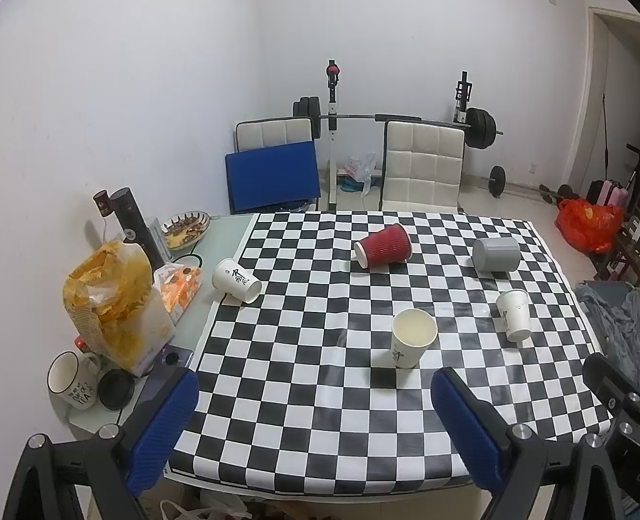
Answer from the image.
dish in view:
yes
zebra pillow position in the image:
can't see any zebra pillow
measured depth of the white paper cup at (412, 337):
42.6 centimetres
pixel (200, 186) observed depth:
109.2 centimetres
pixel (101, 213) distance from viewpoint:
50.5 centimetres
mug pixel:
(70, 381)
